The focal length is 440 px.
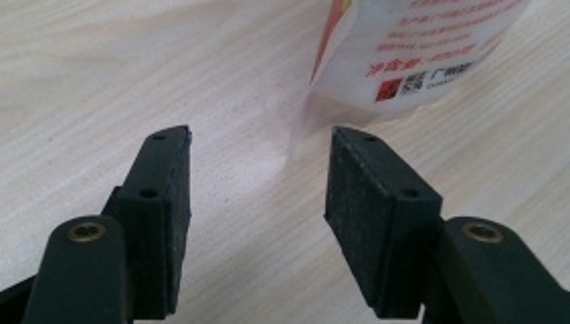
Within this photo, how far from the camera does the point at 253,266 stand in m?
0.13

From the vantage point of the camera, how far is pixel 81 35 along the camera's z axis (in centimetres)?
16.3

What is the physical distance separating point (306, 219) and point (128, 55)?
0.299 ft

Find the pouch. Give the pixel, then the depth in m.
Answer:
[439,11], 0.112 m

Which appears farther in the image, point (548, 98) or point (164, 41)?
point (548, 98)

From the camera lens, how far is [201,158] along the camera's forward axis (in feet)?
0.48

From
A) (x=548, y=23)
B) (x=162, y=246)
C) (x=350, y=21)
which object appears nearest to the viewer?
(x=162, y=246)

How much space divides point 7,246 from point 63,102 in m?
0.05

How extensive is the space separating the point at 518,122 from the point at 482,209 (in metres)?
0.05

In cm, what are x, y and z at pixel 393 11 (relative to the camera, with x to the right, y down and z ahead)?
(2.5, -3.5, 10.6)

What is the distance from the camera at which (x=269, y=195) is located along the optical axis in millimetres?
146

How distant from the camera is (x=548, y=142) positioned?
0.599 ft

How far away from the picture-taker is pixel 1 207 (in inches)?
4.92

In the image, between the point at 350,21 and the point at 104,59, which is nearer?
the point at 350,21

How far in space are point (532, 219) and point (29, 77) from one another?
0.18 meters

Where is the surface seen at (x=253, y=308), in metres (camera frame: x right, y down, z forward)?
(-0.009, 0.043, 0.127)

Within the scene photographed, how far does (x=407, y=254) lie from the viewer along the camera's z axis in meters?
0.08

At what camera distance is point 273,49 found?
0.586 feet
